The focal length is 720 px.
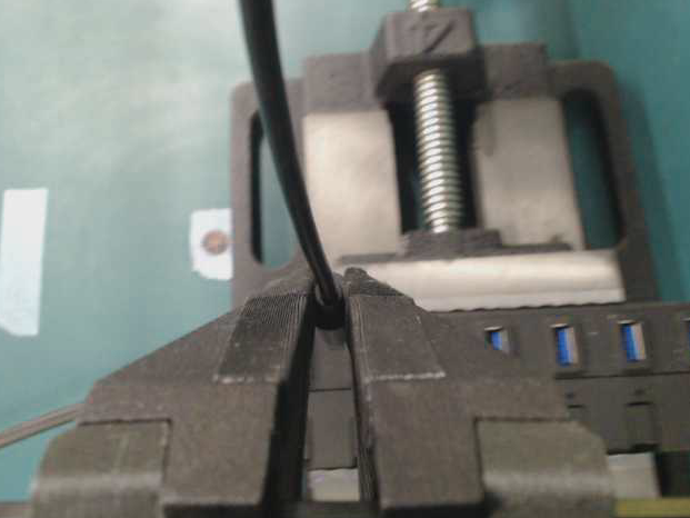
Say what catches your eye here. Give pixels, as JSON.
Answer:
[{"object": "plug", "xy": [328, 310]}]

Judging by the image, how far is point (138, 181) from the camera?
0.993ft

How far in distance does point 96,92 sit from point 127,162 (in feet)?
0.124

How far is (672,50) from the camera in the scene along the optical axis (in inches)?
12.42

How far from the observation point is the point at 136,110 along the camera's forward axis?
31.3 centimetres

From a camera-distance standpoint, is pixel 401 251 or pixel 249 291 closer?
pixel 401 251

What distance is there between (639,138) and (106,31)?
237mm

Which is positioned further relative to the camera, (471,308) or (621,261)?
(621,261)

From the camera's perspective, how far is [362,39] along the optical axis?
0.321 metres

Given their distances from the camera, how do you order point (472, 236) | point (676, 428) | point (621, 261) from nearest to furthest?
point (676, 428)
point (472, 236)
point (621, 261)

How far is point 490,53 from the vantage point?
28.7 cm

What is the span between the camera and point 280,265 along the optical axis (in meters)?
0.291

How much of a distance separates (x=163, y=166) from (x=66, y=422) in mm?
118

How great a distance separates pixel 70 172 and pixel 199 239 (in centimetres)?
6.4

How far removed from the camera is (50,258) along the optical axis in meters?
0.293

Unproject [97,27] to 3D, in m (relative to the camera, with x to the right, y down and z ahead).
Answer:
(-0.112, -0.105, 0.326)

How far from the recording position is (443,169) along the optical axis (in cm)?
25.4

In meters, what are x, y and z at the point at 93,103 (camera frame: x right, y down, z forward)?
(-0.109, -0.068, 0.314)
